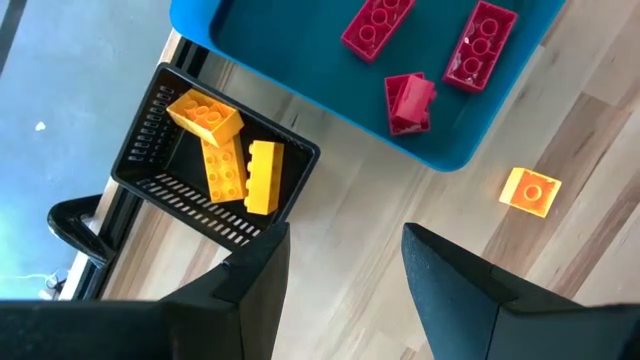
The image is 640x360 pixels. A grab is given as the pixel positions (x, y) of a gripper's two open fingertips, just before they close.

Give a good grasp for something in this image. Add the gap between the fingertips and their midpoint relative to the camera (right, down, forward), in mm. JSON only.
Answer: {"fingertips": [[495, 179], [554, 202]], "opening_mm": 54, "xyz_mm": [178, 7, 282]}

